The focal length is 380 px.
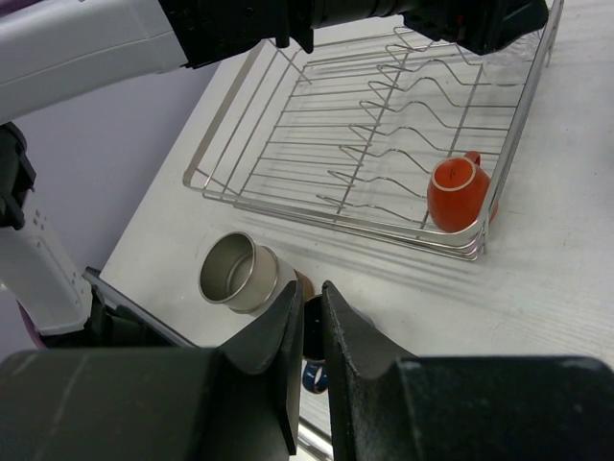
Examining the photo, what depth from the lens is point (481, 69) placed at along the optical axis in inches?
17.97

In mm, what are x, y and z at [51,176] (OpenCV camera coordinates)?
(-486, -111, 687)

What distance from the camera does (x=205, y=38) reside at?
249 millimetres

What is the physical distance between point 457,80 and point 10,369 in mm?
518

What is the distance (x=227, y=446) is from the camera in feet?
0.14

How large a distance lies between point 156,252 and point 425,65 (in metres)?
0.53

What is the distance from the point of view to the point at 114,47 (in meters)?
0.24

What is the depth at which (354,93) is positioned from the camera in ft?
1.85

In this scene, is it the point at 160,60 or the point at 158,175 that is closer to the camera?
the point at 160,60

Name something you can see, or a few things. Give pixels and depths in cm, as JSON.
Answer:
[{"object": "small dark blue cup", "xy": [315, 376], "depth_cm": 32.7}]

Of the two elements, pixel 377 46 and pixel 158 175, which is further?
pixel 158 175

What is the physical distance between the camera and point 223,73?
0.82 meters

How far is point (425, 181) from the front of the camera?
17.10 inches

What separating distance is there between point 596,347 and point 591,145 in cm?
18.9

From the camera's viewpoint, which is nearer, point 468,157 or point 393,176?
point 468,157

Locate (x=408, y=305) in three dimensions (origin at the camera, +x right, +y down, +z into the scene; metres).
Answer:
(0.095, 0.070, 0.383)

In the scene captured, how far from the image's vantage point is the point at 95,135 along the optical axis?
0.73 meters

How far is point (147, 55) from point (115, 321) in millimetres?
407
